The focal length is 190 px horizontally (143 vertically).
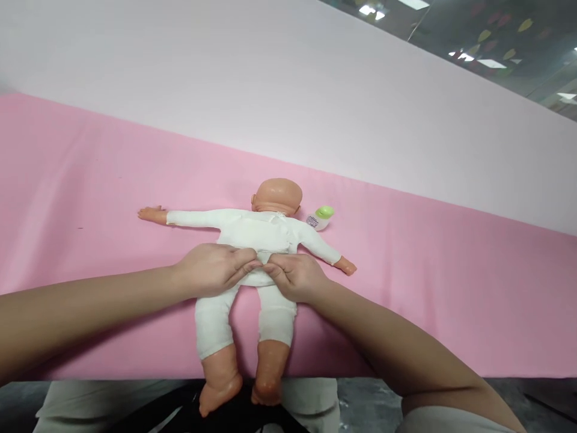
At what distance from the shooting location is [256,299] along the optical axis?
1.073 feet

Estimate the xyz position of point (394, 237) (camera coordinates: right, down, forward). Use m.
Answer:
(0.354, 0.092, 0.640)

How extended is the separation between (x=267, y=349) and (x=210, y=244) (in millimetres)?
201

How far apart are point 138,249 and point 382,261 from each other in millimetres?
550

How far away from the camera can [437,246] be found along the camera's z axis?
68.8 cm

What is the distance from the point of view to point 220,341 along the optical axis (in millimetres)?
233

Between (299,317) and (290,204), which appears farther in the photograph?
(290,204)

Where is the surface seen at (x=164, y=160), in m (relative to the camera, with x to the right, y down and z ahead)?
(-0.378, -0.226, 0.557)

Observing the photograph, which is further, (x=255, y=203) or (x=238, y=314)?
(x=255, y=203)

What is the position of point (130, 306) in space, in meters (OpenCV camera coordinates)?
(-0.186, 0.139, 0.214)

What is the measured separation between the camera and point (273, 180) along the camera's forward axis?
413 mm

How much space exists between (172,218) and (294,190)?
27.3cm

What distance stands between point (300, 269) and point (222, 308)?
137mm

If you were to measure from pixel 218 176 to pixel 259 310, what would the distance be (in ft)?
1.568

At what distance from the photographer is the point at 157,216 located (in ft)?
1.225

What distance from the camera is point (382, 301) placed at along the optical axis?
0.403 metres

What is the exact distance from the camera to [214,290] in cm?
25.3

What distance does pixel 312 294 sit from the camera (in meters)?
0.286

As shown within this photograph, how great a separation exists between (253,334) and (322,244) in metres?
0.242

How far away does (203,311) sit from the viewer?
0.850 feet
